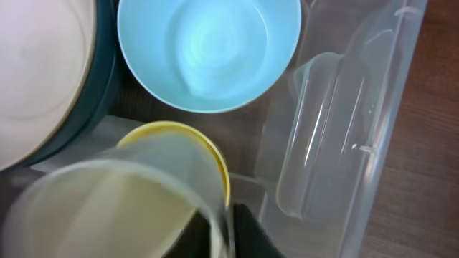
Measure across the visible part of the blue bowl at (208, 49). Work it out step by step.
Real span: about 11.0 cm
Edges: (124, 56), (292, 56)
Apparent span = 292 - 124 = 168 px
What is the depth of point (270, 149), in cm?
22.0
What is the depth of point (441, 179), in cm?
21.0
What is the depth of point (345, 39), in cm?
21.2
